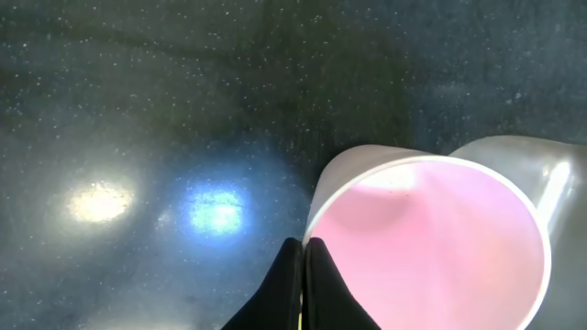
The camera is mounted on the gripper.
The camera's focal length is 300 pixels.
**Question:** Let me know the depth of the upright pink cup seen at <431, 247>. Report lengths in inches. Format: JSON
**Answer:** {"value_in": 5.1}

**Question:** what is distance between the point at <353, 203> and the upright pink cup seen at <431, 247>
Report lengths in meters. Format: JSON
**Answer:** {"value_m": 0.046}

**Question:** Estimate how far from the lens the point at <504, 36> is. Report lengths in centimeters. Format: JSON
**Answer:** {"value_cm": 17.5}

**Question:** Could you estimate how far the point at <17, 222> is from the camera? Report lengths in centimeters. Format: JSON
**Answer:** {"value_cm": 13.9}

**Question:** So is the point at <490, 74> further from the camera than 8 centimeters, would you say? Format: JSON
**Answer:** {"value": true}

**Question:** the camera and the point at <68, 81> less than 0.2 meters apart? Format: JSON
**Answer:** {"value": true}

